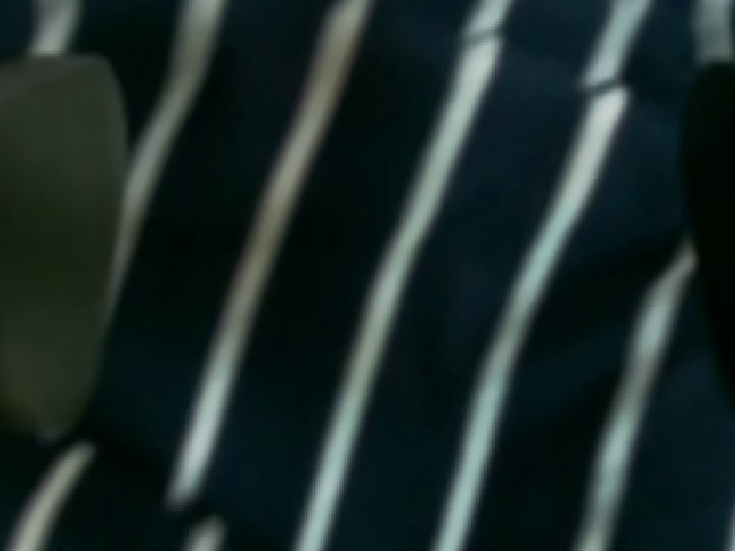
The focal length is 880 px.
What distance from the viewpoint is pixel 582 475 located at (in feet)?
0.579

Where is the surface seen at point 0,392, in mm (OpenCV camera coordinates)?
(-33, 10, 82)

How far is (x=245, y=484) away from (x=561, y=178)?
0.278ft

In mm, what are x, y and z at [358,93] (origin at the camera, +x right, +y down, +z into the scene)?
(-2, -36, 167)

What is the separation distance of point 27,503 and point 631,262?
0.405 feet

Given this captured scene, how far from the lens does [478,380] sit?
17.4 cm

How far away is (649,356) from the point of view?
0.575 feet

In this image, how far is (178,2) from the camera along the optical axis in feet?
0.540

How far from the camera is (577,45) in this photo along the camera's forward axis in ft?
0.567

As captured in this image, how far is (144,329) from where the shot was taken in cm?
16.9

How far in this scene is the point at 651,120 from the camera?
175 mm

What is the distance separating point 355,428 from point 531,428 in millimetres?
34

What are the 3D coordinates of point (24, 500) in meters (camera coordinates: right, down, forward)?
(-0.063, 0.041, 0.169)

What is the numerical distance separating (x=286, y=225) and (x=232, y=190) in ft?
0.041

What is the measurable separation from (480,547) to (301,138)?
8.7 centimetres

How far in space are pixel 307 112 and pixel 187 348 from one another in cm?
5.0

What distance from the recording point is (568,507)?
177 millimetres

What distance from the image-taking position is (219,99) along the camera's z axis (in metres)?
0.167
